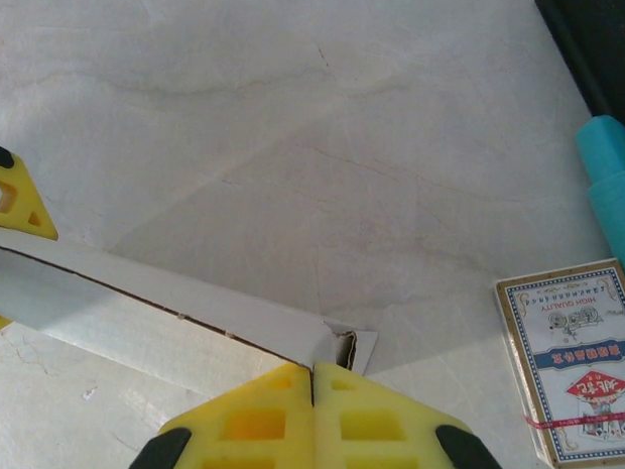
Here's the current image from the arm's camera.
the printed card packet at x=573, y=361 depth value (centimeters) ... 19
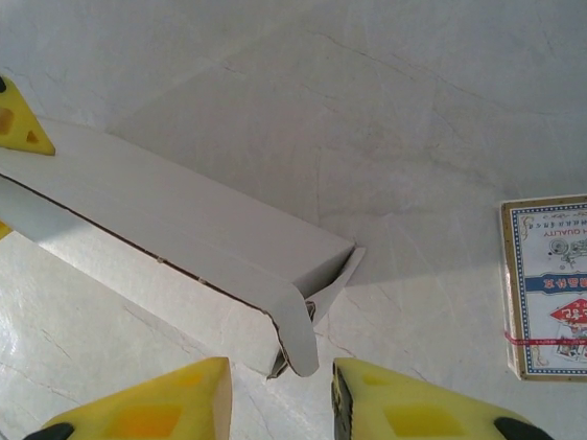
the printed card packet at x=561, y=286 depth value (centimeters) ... 20
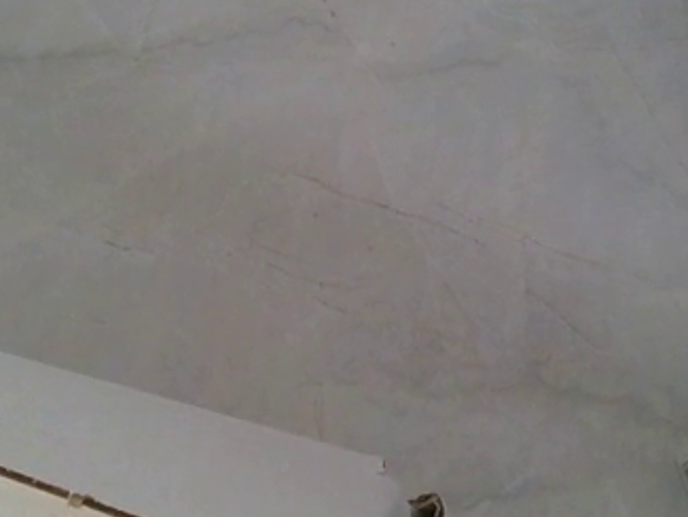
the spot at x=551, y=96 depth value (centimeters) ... 27
